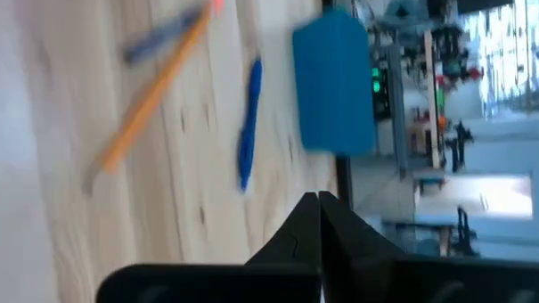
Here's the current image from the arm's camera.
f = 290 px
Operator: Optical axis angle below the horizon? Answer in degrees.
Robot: 34
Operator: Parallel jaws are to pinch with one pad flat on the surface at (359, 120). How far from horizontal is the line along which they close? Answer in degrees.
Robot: 24
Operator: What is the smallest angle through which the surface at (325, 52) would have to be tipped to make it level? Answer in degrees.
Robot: 85
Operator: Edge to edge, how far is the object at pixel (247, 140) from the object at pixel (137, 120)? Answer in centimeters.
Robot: 6.4
